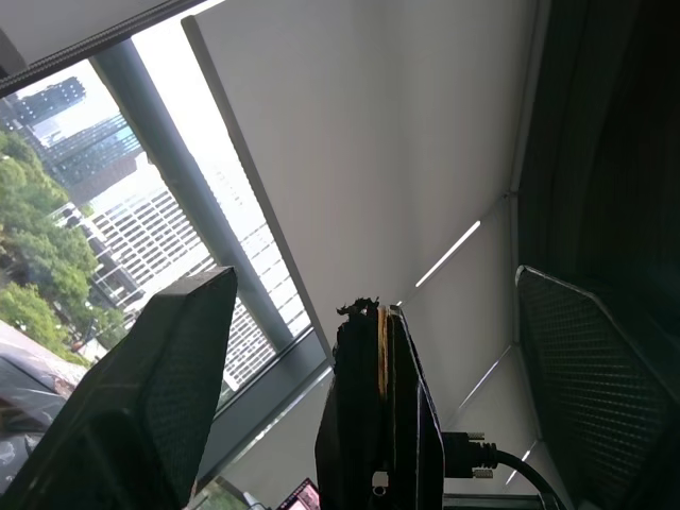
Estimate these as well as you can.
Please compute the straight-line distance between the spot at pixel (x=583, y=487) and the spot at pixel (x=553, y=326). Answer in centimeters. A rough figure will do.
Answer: 3
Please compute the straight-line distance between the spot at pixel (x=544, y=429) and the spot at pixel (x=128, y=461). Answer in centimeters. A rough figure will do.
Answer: 8
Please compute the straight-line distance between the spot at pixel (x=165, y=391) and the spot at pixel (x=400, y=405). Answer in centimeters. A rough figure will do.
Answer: 7
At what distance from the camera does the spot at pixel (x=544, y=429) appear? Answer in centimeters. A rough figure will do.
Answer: 9
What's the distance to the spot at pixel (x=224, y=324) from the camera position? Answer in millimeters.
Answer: 92
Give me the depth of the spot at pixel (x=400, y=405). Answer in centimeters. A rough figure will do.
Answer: 11
